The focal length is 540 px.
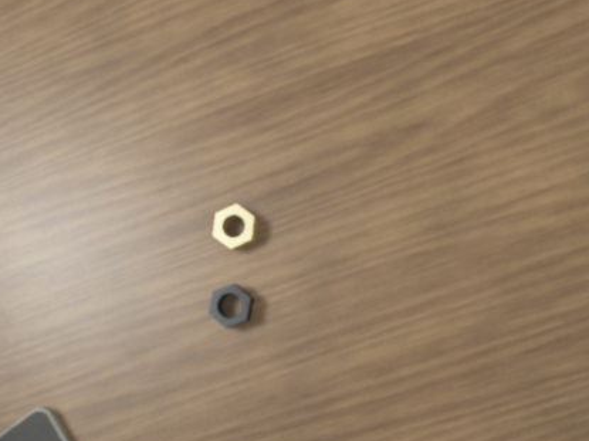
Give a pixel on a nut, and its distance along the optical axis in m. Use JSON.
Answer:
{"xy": [219, 299], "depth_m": 0.351}

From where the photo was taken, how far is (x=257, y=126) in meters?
0.383

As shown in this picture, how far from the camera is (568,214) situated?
34.8 centimetres

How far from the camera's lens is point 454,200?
358mm

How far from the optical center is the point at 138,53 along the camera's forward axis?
404 millimetres

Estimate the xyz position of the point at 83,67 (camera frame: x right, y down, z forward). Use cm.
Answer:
(-15.8, -11.4, 40.8)

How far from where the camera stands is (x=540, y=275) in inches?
13.51

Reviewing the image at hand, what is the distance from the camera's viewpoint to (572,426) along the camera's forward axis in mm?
325

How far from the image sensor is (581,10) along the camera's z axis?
372 millimetres

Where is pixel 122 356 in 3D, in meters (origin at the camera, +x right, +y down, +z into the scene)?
(-0.118, 0.094, 0.363)

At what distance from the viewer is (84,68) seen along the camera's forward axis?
407 mm
